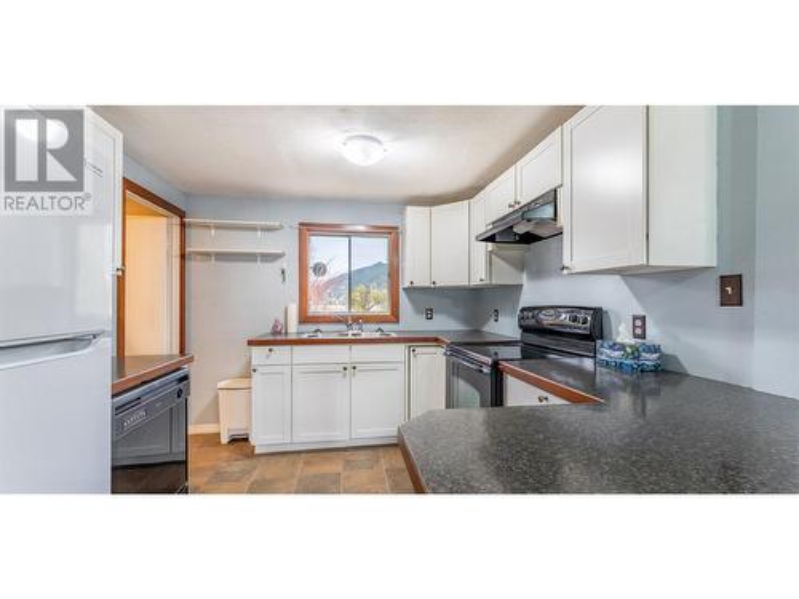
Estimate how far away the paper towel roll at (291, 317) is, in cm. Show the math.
Edges: (291, 302), (292, 333)
True size ~ 29.5 cm
Size in the image = sqrt((292 - 291)**2 + (333 - 302)**2) = 31 px
Focal length ~ 330 px
Depth = focal length * true size / size in the image = 330 * 29.5 / 31 = 314.0 cm
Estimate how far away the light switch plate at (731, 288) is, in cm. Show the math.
Edges: (731, 274), (731, 307)
True size ~ 11.9 cm
Size in the image = 307 - 274 = 33 px
Depth = focal length * true size / size in the image = 330 * 11.9 / 33 = 119.0 cm
